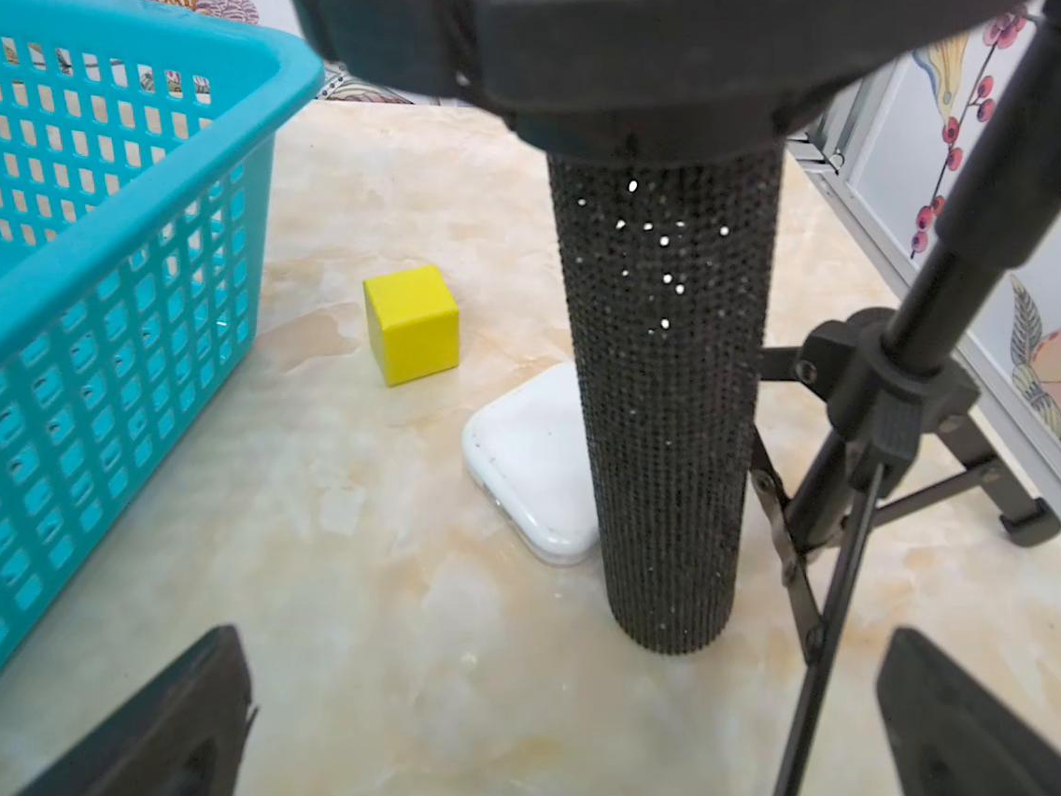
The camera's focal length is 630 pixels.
Operator: Grasp planning: width of the yellow block? Answer in a sentence.
Robot: I'd estimate 3.2 cm.
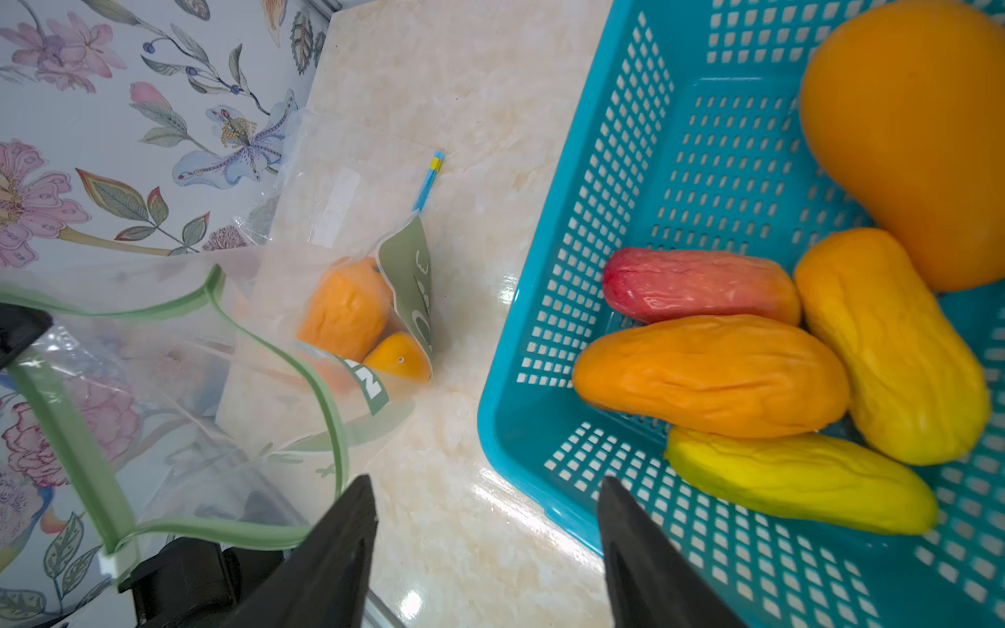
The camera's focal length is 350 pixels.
Operator: Grasp planning: width of the large orange mango at column 738, row 376? Answer in a sentence.
Robot: I'd estimate 6.5 cm.
